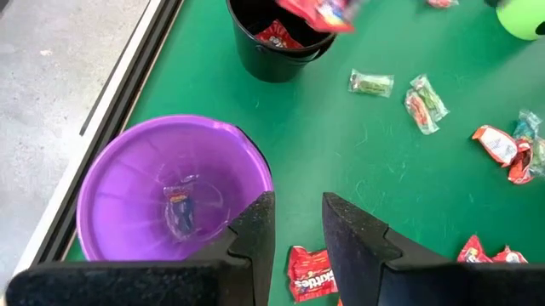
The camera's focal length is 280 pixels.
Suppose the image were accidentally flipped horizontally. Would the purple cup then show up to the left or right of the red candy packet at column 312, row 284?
Right.

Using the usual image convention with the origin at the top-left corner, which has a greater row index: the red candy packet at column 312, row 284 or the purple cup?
The red candy packet.

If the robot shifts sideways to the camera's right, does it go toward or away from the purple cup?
Away from.

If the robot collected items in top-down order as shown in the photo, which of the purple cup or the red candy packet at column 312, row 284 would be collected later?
The red candy packet.

